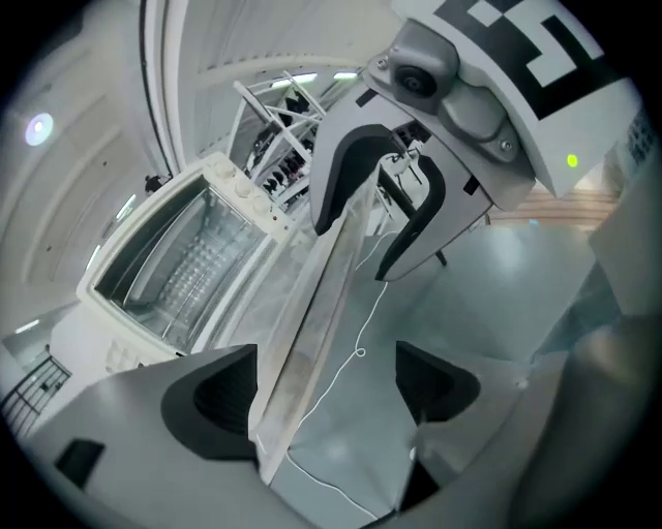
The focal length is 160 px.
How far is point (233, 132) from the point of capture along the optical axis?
3.580 feet

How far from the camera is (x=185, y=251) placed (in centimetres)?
40.2

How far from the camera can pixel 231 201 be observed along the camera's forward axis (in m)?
0.313

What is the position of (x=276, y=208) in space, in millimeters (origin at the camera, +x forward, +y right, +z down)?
(394, -140, -157)

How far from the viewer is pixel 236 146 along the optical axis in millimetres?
1363

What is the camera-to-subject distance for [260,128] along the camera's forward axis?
1440mm

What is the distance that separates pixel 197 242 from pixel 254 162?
4.651 feet

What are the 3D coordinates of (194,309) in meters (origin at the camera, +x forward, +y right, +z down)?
(0.395, -0.421, 0.135)

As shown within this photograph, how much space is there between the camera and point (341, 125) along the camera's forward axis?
9.6cm

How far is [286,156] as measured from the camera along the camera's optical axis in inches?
73.91

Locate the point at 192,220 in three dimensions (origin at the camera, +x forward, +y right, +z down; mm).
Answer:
(298, -326, -111)

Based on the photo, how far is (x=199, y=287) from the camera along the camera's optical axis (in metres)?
0.419

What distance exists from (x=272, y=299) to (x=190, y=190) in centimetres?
30.7

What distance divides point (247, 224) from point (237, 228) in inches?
2.33

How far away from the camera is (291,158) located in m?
1.895

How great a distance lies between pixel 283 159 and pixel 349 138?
7.970 feet
